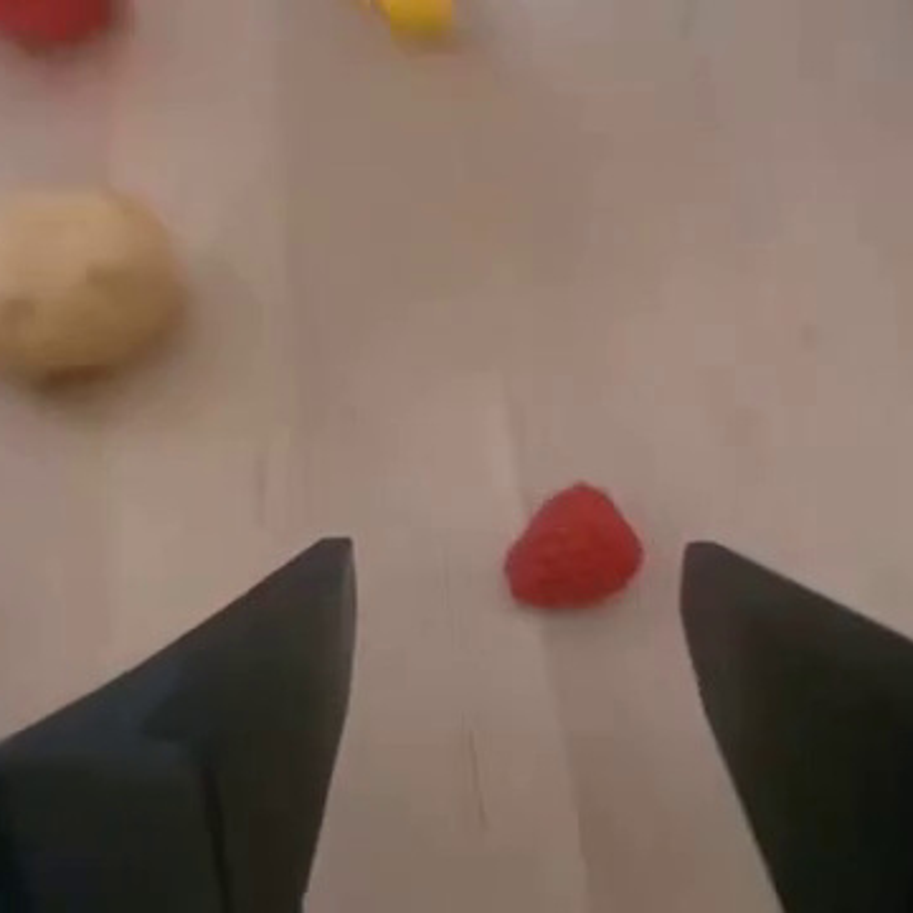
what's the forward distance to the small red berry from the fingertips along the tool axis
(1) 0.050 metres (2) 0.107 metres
(1)
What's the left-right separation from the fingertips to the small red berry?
0.015 metres to the right.
